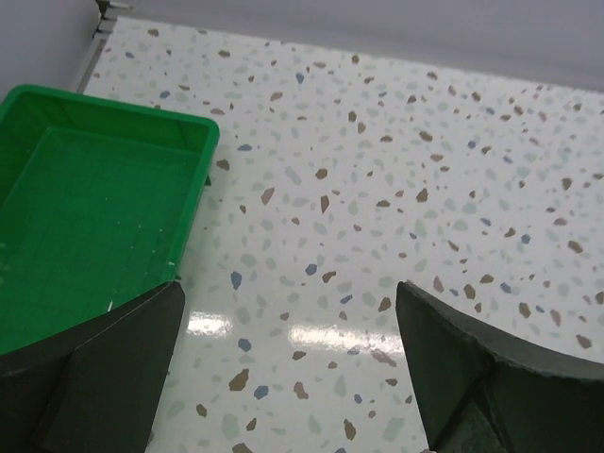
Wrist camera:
Q: Give me the range from the camera to the point at (x=288, y=418). Give it in centimetres.
A: 37.4 centimeters.
Q: So how far is the point at (x=288, y=418) from the point at (x=264, y=149)? Give it in centimetres.
A: 33.1 centimeters.
Q: If I'm looking through this camera, how far away is the point at (x=209, y=108)? Give it in centimetres.
A: 52.0 centimeters.
Q: Kindly provide the distance between the point at (x=344, y=146) and the point at (x=458, y=393). Give it in centimetres.
A: 45.7 centimeters.
Q: How far off is the point at (x=209, y=108) from the point at (x=122, y=46)? Give it in centimetres.
A: 17.8 centimeters.
Q: Please report the distance between the lens and the point at (x=122, y=46). Give it in centimetres.
A: 55.0 centimeters.
